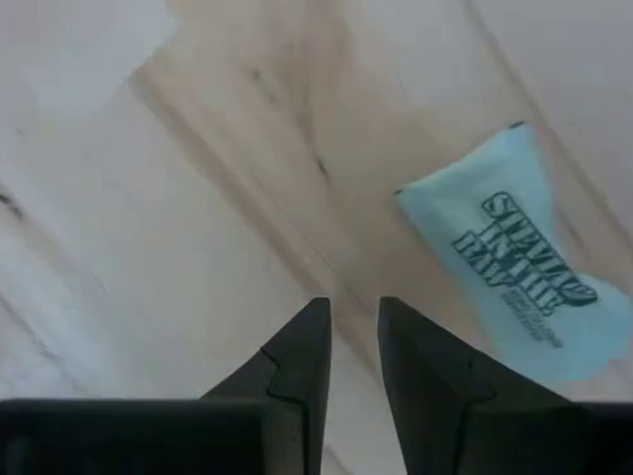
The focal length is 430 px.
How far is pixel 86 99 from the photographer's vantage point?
0.372 feet

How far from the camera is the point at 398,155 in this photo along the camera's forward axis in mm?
105

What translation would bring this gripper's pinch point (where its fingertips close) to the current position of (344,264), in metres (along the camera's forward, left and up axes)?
(0.002, 0.003, 0.012)

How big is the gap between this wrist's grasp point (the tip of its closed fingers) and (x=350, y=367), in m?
0.018

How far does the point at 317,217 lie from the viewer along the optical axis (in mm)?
110

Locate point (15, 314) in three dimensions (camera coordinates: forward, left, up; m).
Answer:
(0.129, 0.092, -0.024)

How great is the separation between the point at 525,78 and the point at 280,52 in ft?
0.190

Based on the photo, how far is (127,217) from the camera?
0.118 m

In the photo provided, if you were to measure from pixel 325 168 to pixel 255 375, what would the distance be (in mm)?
59

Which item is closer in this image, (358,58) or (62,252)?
(358,58)

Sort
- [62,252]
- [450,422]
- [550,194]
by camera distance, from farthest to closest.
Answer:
[62,252] > [550,194] > [450,422]

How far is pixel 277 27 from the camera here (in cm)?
10.3

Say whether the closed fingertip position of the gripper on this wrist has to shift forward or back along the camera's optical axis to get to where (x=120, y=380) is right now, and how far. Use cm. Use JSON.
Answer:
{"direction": "forward", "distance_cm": 1.8}

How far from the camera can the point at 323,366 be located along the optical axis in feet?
0.263

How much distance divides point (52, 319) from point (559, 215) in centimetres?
14.2

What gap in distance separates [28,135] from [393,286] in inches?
4.28

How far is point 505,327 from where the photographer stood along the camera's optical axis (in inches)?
4.20

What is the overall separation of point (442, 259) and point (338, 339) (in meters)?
0.035

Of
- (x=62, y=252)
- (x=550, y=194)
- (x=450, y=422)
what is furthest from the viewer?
(x=62, y=252)

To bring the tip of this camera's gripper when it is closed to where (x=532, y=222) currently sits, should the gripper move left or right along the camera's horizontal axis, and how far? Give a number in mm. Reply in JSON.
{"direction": "right", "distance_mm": 41}

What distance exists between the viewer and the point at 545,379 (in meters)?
0.108

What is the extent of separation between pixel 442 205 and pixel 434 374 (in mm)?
47

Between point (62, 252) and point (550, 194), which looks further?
point (62, 252)

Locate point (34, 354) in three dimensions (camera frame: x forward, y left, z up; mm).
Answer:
(130, 87, -36)

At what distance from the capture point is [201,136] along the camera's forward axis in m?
0.111

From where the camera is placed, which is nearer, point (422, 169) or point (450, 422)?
point (450, 422)

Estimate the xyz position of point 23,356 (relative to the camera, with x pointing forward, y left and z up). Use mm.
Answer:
(131, 91, -37)
